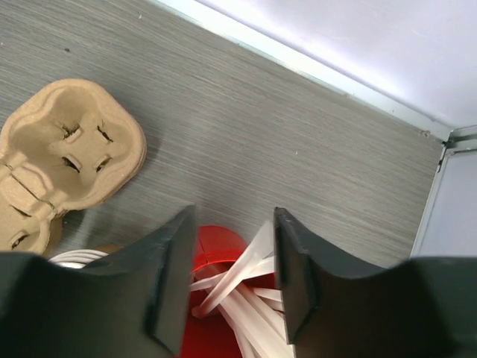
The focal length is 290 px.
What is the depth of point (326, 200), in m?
0.375
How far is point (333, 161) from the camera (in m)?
0.379
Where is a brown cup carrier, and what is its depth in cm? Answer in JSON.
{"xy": [73, 145], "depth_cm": 29.5}
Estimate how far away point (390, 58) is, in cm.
34.4
